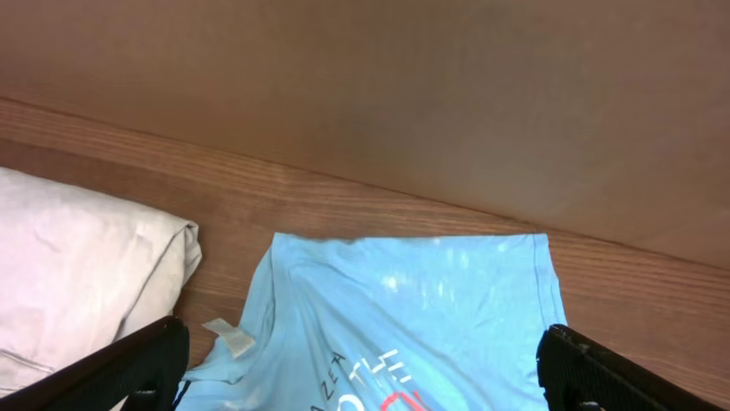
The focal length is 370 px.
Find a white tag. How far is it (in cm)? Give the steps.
Pixel: (240, 341)
Opposite edges: (215, 318), (245, 351)
Size in the image = √((245 − 215)² + (351 − 318)²) = 45 px
True size ≈ 4.7 cm
Depth = focal length × true size ÷ size in the image = 370 × 4.7 ÷ 45 = 38.6 cm
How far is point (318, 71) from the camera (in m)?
0.275
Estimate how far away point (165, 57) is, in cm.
29.8
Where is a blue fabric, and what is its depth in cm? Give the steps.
Pixel: (396, 323)
Opposite edges: (241, 322), (565, 322)
Size in the image = 565 − 241 = 324 px
True size ≈ 36.0 cm
Depth = focal length × true size ÷ size in the image = 370 × 36.0 ÷ 324 = 41.1 cm
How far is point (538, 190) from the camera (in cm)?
37.6
